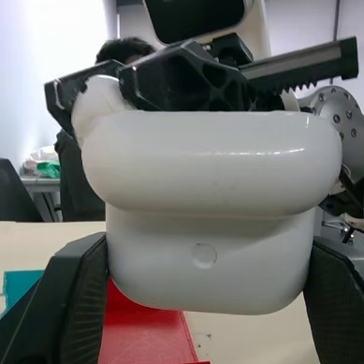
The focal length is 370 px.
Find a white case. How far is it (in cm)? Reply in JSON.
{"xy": [208, 203], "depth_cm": 7.6}
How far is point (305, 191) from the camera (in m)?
0.07
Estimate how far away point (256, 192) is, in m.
0.07
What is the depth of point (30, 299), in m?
0.07
